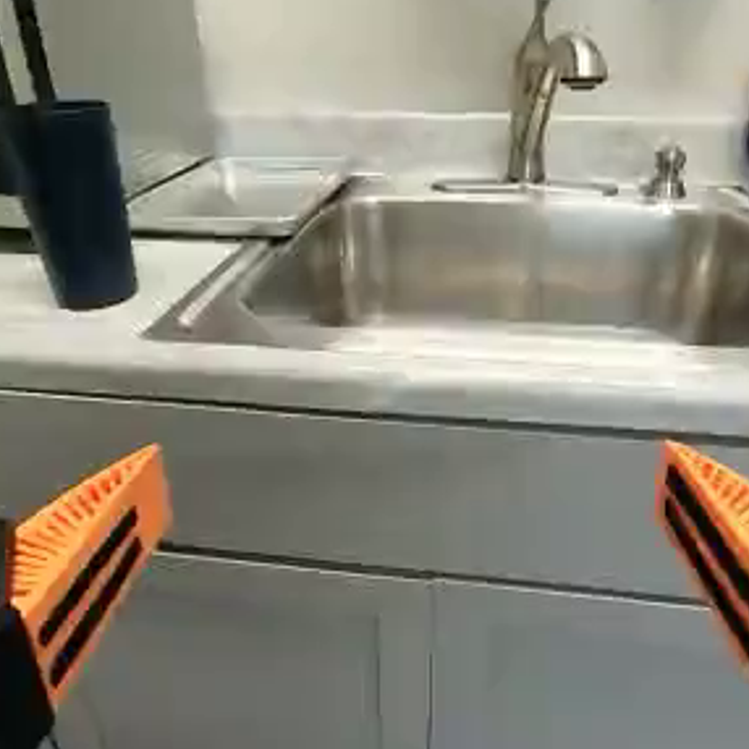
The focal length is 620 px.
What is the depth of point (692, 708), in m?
0.477
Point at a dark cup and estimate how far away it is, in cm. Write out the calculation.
Location: (58, 145)
Opposite edges: (52, 102), (86, 306)
Size in pixels = sqrt((86 - 52)^2 + (306 - 102)^2) = 207 px
Physical size: about 15.6 cm
Depth = focal length * physical size / size in pixels = 620 * 15.6 / 207 = 46.7 cm
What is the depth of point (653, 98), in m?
0.844
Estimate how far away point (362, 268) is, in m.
0.807
